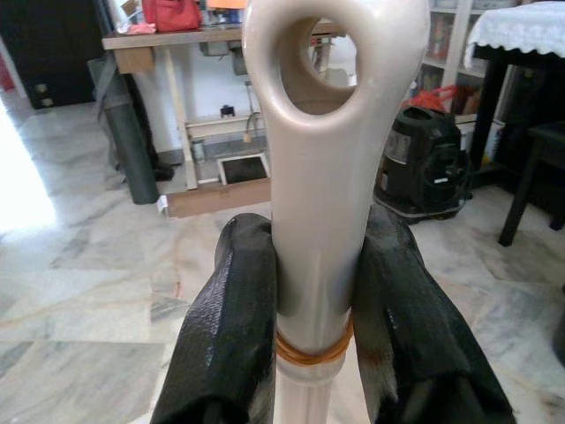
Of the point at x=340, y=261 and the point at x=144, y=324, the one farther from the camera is the point at x=144, y=324.
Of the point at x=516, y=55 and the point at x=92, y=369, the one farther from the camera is the point at x=516, y=55.
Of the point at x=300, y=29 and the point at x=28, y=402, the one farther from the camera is the point at x=28, y=402.
